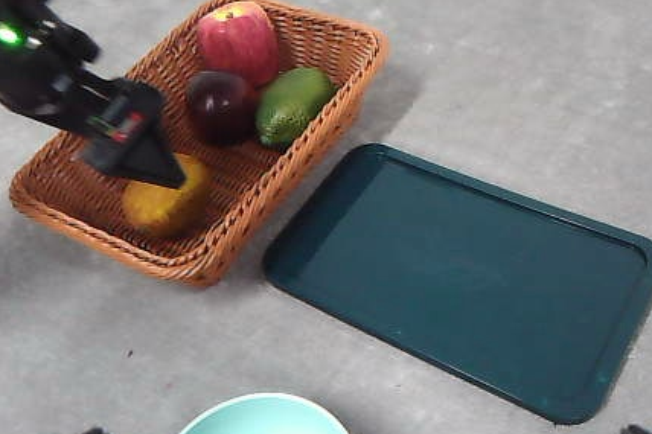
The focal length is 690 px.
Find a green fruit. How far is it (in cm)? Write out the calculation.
Pixel: (294, 102)
Edge pixels: (259, 139), (319, 68)
Apparent size = sqrt((319 - 259)**2 + (139 - 68)**2) = 93 px
Actual size ~ 7.7 cm
Distance = focal length * actual size / apparent size = 690 * 7.7 / 93 = 57.1 cm
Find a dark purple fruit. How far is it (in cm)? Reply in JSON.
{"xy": [218, 104], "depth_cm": 55.7}
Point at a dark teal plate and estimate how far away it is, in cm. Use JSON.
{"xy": [466, 276], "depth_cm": 50.5}
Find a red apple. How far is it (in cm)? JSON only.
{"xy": [241, 35], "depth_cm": 57.9}
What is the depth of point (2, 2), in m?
0.39
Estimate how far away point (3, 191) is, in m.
0.61
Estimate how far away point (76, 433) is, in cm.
46.9
